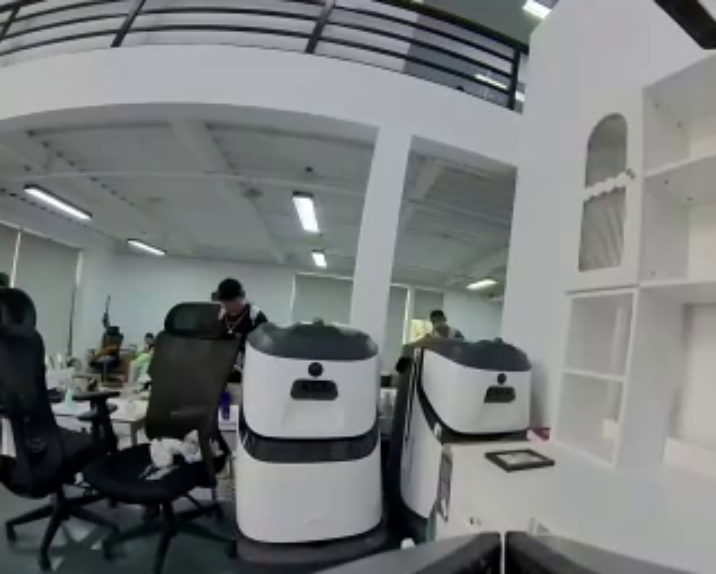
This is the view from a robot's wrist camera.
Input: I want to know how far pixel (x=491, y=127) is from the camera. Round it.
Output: 219 cm
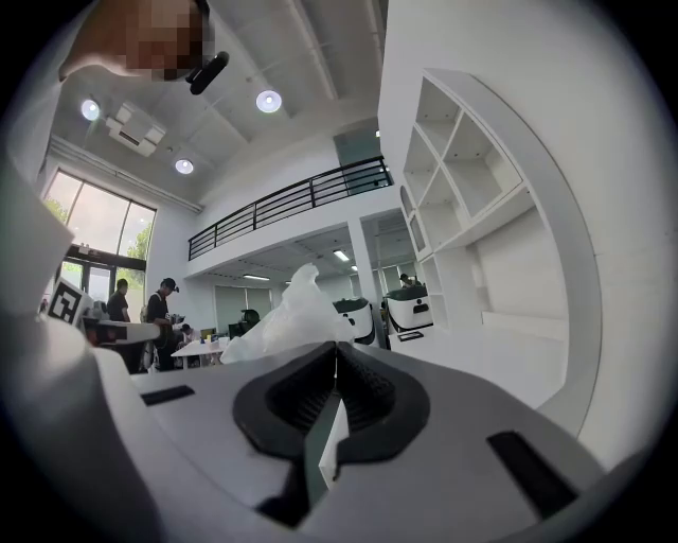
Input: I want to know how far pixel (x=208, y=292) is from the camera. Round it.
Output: 483 cm
